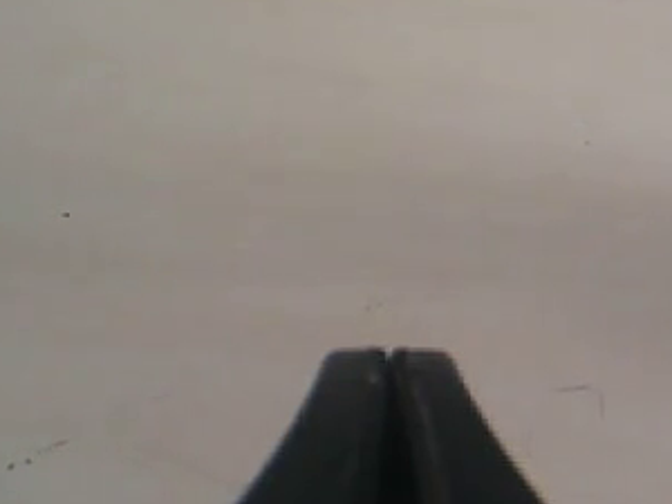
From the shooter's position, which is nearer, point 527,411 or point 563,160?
point 527,411

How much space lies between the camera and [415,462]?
0.09 metres

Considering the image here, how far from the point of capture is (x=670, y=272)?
41.2 centimetres

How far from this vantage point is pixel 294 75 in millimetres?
514

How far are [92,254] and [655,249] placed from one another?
213 mm

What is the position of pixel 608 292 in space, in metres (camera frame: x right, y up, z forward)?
(0.100, -0.015, 0.403)

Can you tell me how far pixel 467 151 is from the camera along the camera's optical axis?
47.0cm

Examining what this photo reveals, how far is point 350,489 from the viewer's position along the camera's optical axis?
0.09 m

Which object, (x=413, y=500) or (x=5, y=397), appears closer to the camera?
(x=413, y=500)

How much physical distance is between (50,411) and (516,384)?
149mm

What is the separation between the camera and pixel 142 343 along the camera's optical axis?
1.252 ft

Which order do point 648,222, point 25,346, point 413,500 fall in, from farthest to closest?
point 648,222 > point 25,346 > point 413,500

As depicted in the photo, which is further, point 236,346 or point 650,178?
point 650,178

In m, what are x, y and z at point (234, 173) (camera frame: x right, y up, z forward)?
(-0.042, 0.032, 0.455)

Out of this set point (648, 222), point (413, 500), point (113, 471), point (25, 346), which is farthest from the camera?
point (648, 222)

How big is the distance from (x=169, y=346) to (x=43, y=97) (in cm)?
16.9

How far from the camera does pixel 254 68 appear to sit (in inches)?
20.35

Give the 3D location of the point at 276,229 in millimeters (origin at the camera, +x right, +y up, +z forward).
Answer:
(-23, 9, 428)

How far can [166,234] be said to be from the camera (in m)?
0.42

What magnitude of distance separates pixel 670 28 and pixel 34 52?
12.53 inches

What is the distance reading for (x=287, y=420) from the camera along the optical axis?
35.8 centimetres

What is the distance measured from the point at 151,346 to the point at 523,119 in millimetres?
203

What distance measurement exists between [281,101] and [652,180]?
16.7cm
